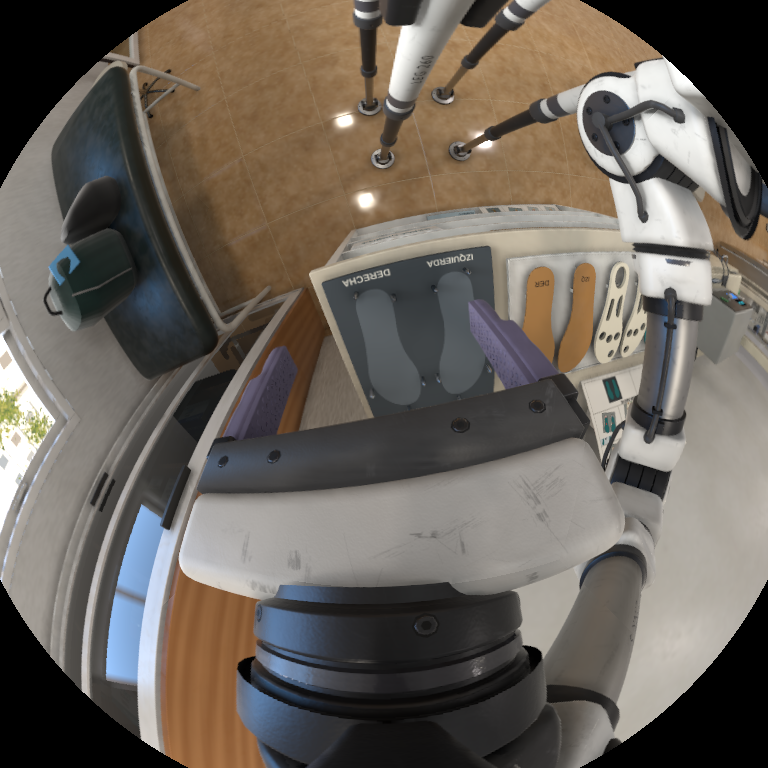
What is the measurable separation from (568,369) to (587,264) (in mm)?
257

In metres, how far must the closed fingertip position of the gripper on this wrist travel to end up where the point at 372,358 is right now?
0.334

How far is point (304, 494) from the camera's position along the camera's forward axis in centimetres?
5.5

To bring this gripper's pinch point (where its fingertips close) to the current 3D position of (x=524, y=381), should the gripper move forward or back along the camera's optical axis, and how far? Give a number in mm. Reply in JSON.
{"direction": "back", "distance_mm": 66}

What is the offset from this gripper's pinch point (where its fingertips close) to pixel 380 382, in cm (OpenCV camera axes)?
(-0.3, 2.5, 37.1)

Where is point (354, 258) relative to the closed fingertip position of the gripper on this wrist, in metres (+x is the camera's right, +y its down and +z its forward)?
(-0.043, -0.173, 0.231)

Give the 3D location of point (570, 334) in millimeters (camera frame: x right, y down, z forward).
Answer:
(399, -106, 449)

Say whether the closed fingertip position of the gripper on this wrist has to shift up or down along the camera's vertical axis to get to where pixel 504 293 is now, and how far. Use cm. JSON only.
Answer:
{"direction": "up", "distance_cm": 13.5}

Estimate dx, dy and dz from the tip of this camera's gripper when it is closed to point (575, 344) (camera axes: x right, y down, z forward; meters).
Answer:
(0.431, -0.060, 0.315)

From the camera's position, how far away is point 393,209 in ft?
3.129

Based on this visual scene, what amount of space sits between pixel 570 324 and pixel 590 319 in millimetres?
60

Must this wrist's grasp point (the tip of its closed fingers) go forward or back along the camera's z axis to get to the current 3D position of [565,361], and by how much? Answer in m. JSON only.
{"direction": "forward", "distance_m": 0.345}

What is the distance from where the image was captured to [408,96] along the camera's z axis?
0.211 meters

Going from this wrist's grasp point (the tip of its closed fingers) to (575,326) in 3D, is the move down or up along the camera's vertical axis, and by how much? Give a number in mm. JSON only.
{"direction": "up", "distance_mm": 93}

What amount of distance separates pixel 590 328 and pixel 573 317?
0.070 meters

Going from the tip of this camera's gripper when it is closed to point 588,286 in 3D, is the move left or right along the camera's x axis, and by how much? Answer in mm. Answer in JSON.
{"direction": "right", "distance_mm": 409}

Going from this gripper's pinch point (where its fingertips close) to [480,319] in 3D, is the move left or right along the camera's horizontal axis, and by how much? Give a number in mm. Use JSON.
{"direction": "right", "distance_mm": 53}

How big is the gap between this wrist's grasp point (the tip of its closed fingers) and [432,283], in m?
0.289

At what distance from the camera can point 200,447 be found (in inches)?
17.94

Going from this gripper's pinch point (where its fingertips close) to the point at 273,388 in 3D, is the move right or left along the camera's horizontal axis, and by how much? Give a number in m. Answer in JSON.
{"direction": "left", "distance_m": 0.053}
